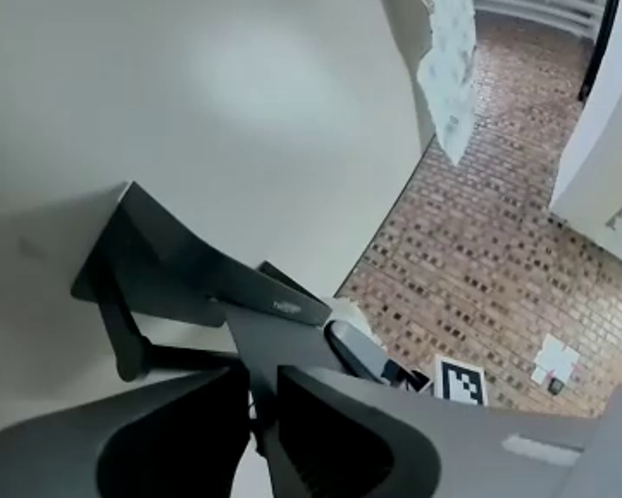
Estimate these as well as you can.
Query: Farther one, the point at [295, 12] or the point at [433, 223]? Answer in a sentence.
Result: Seen from the camera, of the point at [295, 12] and the point at [433, 223] the further one is the point at [433, 223].
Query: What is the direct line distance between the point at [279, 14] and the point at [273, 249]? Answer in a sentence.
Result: The point at [279, 14] and the point at [273, 249] are 230 millimeters apart.
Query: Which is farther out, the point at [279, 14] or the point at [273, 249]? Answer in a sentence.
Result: Between the point at [279, 14] and the point at [273, 249], the one lying at greater depth is the point at [273, 249].
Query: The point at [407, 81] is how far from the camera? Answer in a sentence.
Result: The point at [407, 81] appears at a camera distance of 360 millimeters.
